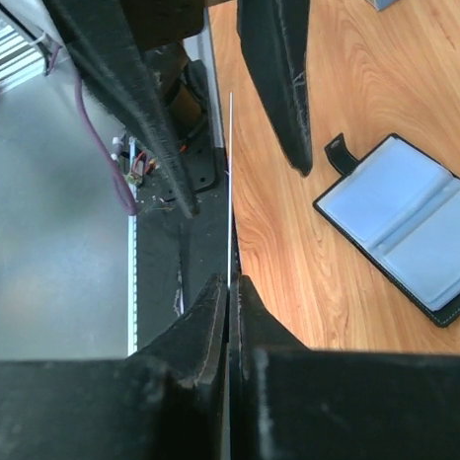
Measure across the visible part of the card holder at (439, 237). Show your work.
Physical span ≈ 10.1 cm
Edge pixels: (371, 261), (454, 175)
Span in the image = √((454 − 371)² + (261 − 175)²) = 120 px
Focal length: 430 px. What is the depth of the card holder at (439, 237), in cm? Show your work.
Distance from the camera = focal length × physical span / span in the image = 430 × 10.1 / 120 = 36.2 cm
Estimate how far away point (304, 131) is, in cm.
15.6
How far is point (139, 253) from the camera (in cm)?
47.1
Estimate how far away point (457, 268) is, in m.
0.33
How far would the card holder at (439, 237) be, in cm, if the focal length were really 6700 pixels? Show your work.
Distance from the camera = focal length × physical span / span in the image = 6700 × 10.1 / 120 = 563.9 cm
